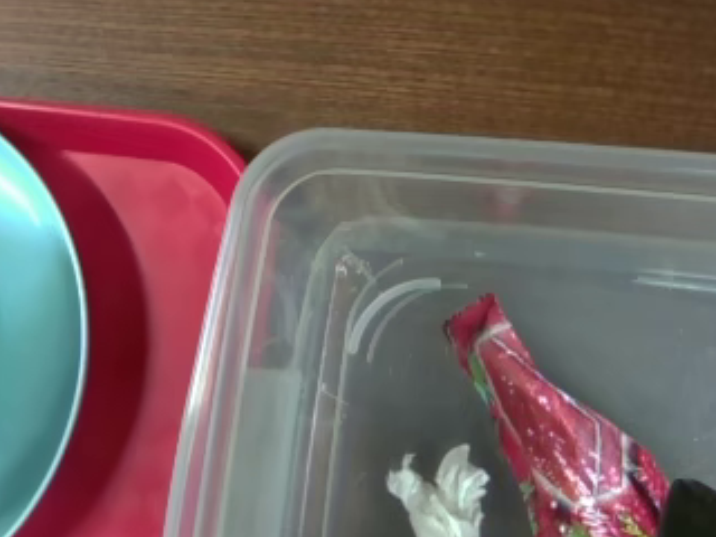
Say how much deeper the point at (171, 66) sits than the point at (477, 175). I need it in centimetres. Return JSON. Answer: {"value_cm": 11.6}
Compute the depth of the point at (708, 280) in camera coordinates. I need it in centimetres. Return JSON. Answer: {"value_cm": 23.9}
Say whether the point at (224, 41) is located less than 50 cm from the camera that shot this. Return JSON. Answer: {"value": true}
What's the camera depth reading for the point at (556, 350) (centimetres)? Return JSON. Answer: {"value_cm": 24.0}
